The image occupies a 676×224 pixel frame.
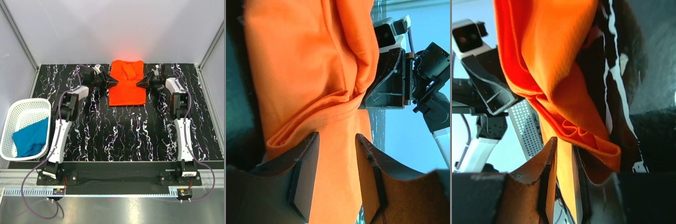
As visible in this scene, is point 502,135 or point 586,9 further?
point 502,135

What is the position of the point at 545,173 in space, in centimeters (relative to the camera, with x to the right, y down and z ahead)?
(-0.7, 2.5, 7.4)

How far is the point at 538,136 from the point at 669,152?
697 millimetres

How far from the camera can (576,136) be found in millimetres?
108

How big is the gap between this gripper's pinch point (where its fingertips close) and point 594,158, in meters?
0.059

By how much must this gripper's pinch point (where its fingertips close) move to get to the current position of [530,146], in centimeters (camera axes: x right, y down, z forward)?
(-13.6, 11.8, 58.2)

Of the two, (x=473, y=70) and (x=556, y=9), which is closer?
(x=556, y=9)

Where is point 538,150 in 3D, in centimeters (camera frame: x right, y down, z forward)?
(-10.5, 15.9, 75.4)

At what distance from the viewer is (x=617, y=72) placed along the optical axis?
0.233 ft

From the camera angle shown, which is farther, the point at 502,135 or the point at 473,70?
the point at 502,135

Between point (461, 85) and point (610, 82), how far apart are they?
0.354m

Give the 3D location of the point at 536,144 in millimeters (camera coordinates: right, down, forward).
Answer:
(-113, 133, 741)

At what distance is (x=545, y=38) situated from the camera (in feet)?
0.278

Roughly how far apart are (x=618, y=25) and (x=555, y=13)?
0.032m

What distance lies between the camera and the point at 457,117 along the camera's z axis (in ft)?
2.707

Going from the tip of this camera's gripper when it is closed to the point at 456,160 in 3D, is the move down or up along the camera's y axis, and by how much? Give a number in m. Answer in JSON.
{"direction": "down", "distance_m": 0.222}

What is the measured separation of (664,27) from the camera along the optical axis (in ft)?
0.147

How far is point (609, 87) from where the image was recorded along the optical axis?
0.080 meters

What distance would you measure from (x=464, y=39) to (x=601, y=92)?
29.9cm

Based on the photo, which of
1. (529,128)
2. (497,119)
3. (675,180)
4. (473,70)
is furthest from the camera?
(529,128)

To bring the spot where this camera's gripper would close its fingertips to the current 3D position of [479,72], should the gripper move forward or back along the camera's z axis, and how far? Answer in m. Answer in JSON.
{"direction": "forward", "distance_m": 0.127}

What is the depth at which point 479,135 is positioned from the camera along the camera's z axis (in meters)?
0.423

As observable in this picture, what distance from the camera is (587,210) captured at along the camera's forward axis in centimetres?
6.1

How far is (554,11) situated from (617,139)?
6.6cm

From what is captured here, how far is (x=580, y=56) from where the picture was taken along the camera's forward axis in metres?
0.095

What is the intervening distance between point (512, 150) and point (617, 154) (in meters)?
0.987

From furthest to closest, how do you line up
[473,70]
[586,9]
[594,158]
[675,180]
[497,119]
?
[497,119] > [473,70] > [594,158] > [586,9] > [675,180]
